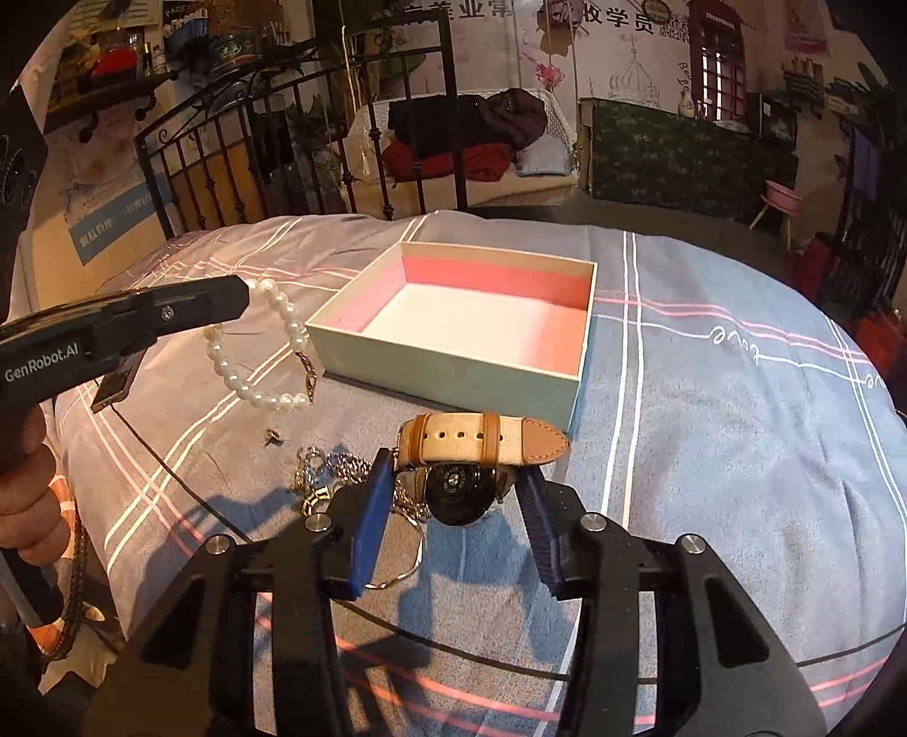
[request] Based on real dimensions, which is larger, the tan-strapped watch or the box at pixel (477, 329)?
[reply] box
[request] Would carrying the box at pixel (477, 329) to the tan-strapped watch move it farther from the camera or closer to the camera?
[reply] closer
